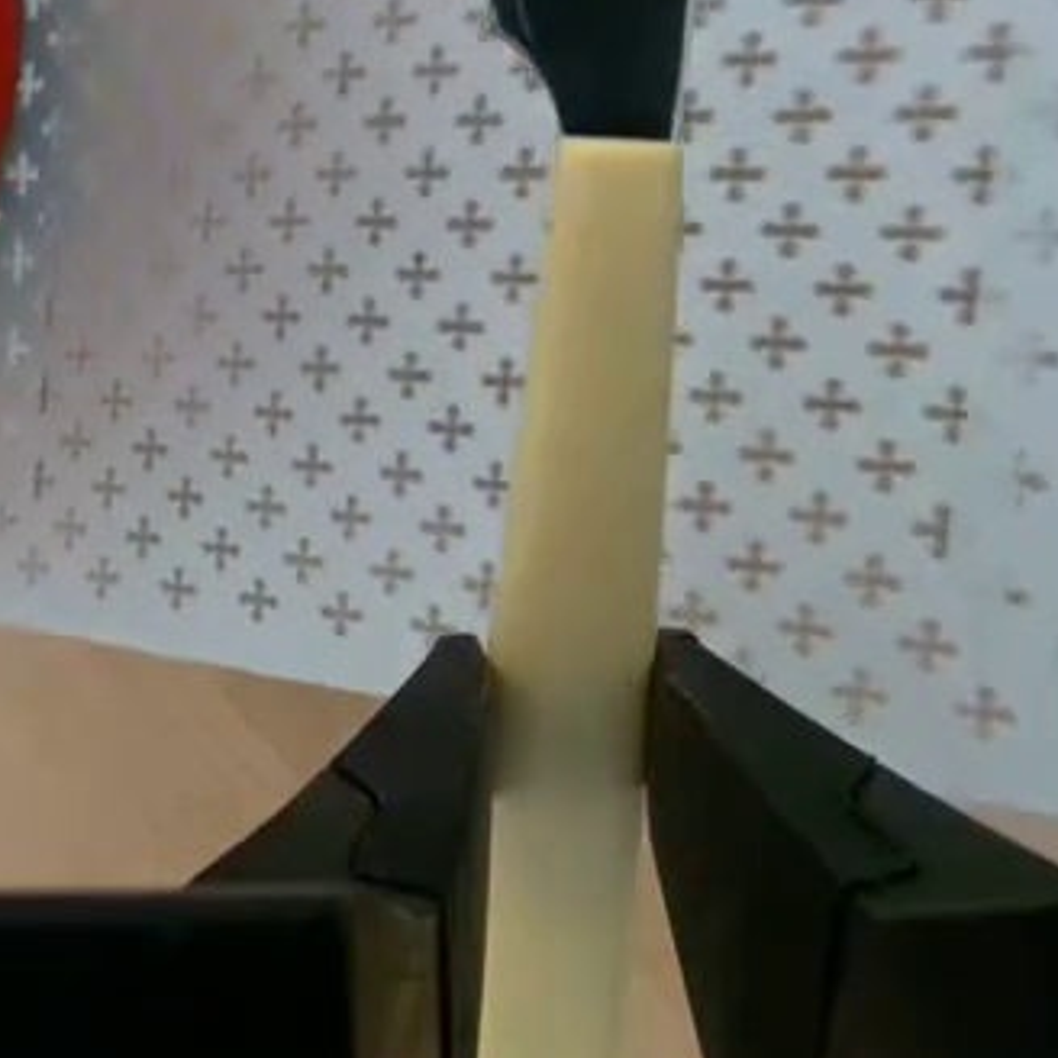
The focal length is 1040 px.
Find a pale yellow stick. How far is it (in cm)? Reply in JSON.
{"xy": [575, 608], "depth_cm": 9.8}
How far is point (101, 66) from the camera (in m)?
0.186
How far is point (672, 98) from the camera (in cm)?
9.2
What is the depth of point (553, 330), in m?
0.096
